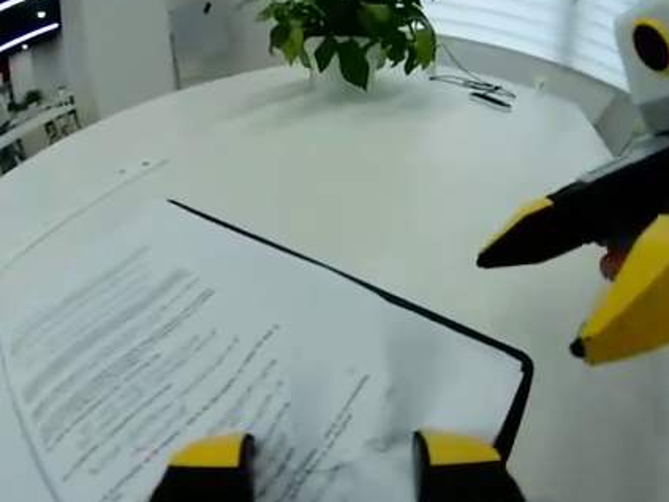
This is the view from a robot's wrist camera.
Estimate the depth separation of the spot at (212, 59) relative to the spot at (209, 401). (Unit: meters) 2.541 m.
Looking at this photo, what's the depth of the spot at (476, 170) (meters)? 0.347 m.
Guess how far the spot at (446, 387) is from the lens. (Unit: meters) 0.131 m.
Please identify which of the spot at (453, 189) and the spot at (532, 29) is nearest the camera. The spot at (453, 189).
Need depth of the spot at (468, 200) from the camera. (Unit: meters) 0.287 m.
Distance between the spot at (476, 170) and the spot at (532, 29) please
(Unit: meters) 2.018 m.
